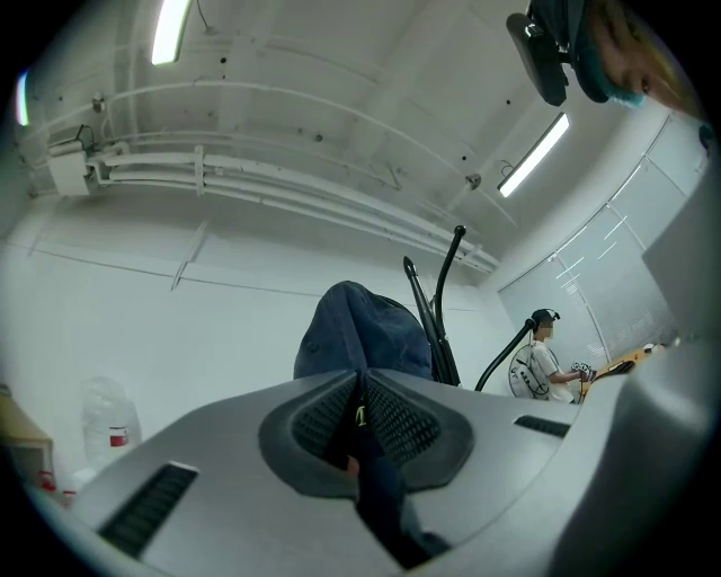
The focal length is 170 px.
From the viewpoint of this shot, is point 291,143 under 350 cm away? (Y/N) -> Y.
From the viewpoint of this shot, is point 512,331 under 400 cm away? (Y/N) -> Y.
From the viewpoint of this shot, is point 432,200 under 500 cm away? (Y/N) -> Y.
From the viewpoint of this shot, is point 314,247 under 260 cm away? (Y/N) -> Y.
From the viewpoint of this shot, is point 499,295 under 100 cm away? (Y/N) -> N.
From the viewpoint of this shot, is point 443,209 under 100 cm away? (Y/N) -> N.
